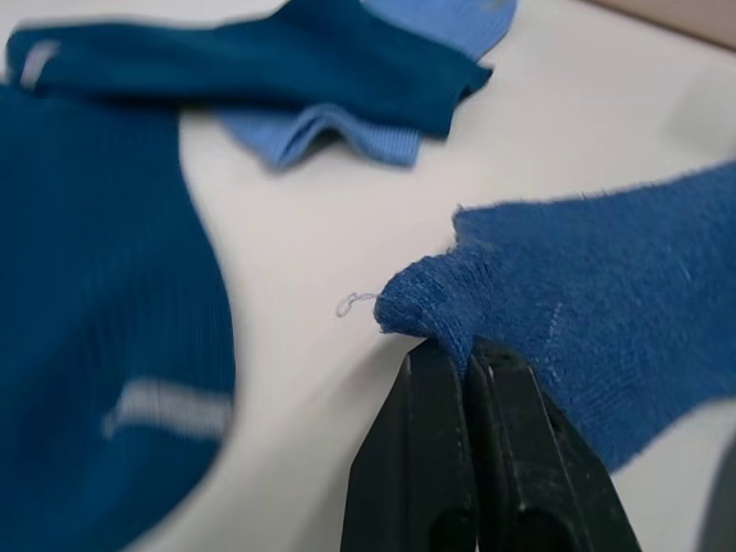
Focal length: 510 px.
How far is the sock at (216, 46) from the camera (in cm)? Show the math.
Physical span: about 20.1 cm
Edge pixels: (41, 28), (489, 76)
Span in pixels = sqrt((489 - 41)^2 + (76 - 28)^2) = 451 px
Distance = focal length * physical span / span in pixels = 510 * 20.1 / 451 = 22.7 cm
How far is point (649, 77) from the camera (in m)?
0.262
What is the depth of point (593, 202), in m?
0.151
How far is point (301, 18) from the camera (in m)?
0.243
